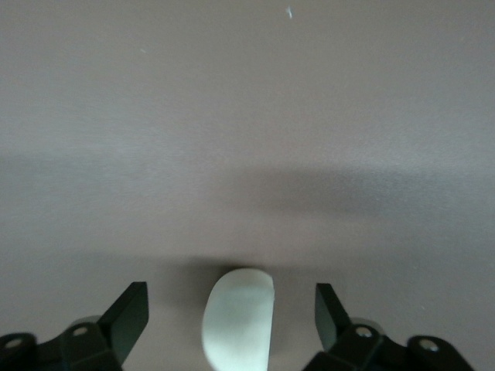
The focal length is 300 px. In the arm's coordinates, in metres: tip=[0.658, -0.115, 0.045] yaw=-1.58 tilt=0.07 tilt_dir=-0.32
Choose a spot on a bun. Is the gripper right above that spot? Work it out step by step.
Bun: at (239, 318)
Going straight down, the gripper lands at: (232, 289)
Error right in the image ≈ 0.004 m
Error up in the image ≈ -0.014 m
Image right, in the arm's axes = (cos(yaw), sin(yaw)) = (cos(-1.58), sin(-1.58)) = (-0.009, -1.000)
Image up, in the arm's axes = (-sin(yaw), cos(yaw)) = (1.000, -0.009)
Move = error right * image right + error up * image up = 0.004 * (-0.009, -1.000) + (-0.014) * (1.000, -0.009) = (-0.014, -0.004) m
Target = tip + move = (0.658, -0.115) + (-0.014, -0.004) = (0.644, -0.119) m
Length of the move = sqrt((-0.014)^2 + (-0.004)^2) = 0.015 m
Lined up (within 0.02 m)? 0.015 < 0.02, so yes
